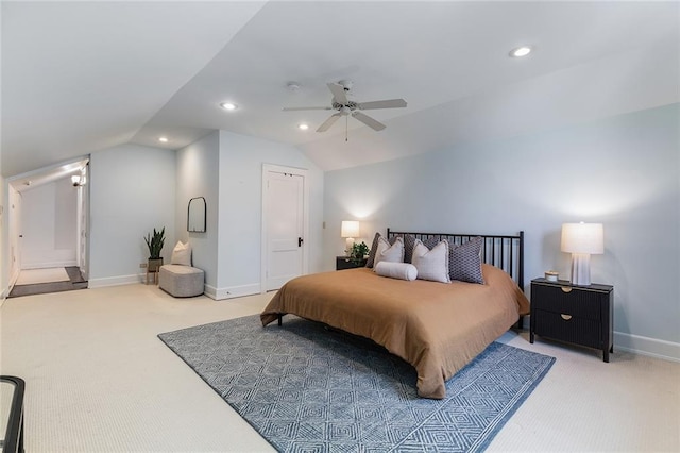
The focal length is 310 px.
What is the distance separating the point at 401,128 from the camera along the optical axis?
4422 mm

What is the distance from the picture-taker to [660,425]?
76.0 inches

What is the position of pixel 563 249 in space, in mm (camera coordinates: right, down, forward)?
(2233, 228, 3135)

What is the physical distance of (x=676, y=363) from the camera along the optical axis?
2.81m

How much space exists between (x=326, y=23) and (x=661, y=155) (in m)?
3.29

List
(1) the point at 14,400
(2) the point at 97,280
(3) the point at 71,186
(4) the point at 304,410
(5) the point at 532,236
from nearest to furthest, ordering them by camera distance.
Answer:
1. (1) the point at 14,400
2. (4) the point at 304,410
3. (5) the point at 532,236
4. (2) the point at 97,280
5. (3) the point at 71,186

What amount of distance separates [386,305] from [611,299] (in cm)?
216

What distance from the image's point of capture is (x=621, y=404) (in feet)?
7.07

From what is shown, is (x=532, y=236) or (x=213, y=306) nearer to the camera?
(x=532, y=236)

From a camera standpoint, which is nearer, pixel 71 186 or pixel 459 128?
pixel 459 128

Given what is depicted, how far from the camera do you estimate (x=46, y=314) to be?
13.5 ft

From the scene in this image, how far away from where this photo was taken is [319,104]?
3773 mm

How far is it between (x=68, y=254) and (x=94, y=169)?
4482 mm

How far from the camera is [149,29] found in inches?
70.2

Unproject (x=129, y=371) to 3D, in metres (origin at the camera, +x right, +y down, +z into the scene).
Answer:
(-1.74, 1.20, 2.59)

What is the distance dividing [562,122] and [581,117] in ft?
0.58

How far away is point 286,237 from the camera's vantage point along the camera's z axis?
5883mm

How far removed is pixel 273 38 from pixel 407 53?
1075 millimetres

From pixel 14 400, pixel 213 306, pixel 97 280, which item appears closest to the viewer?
pixel 14 400

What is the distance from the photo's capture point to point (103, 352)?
9.70 feet

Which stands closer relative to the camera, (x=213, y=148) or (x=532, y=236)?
(x=532, y=236)

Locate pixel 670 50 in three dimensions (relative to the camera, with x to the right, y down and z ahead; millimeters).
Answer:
(2606, -1385, 2473)

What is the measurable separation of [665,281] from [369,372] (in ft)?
9.47
